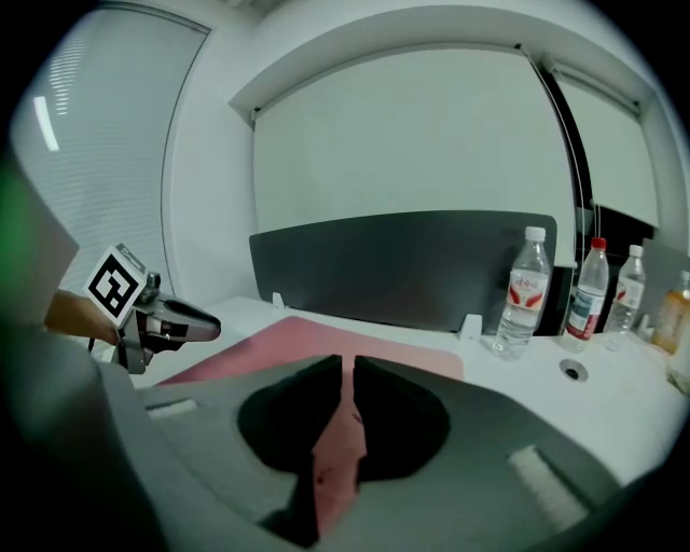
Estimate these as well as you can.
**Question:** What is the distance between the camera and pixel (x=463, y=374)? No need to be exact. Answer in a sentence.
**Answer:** The estimated depth of pixel (x=463, y=374) from the camera is 20 centimeters.

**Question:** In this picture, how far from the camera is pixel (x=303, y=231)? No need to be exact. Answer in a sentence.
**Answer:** The image puts pixel (x=303, y=231) at a depth of 40 centimeters.

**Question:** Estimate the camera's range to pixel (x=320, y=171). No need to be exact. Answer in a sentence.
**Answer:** Pixel (x=320, y=171) sits 54 centimeters from the camera.

